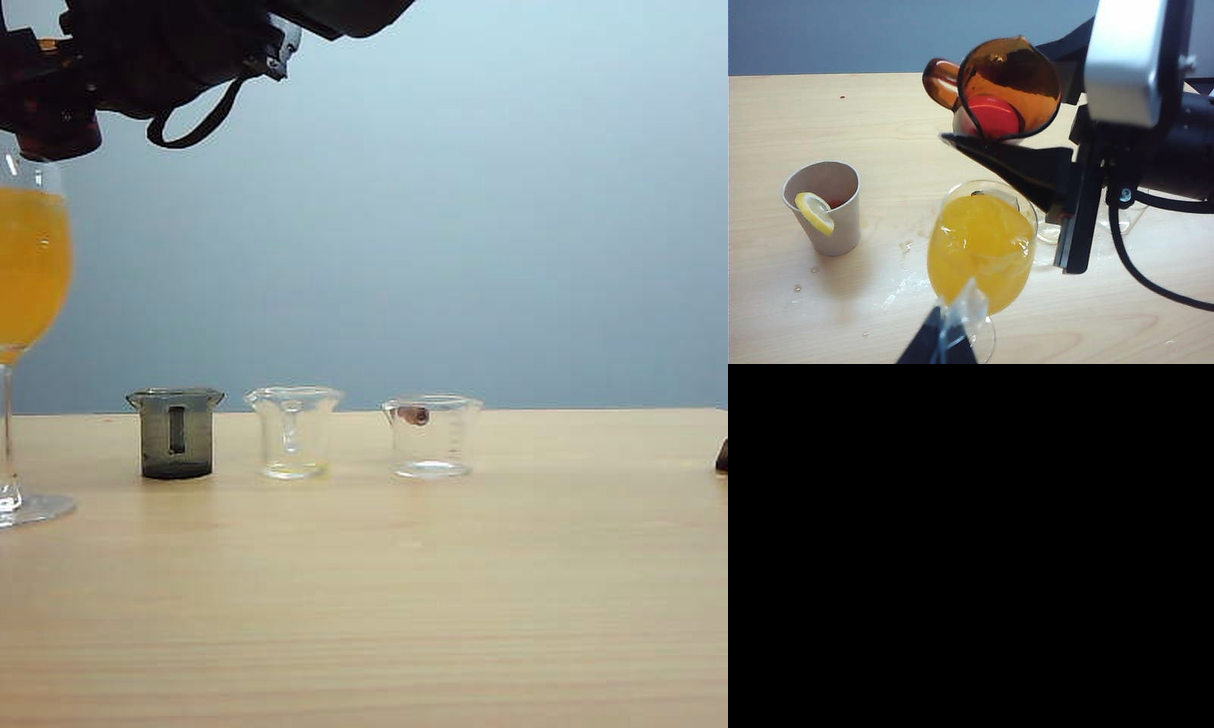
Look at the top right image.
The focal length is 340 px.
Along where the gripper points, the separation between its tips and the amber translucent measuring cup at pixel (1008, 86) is 14.7 cm.
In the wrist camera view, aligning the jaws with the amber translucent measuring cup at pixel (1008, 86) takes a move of 2.7 cm to the right and 2.9 cm up.
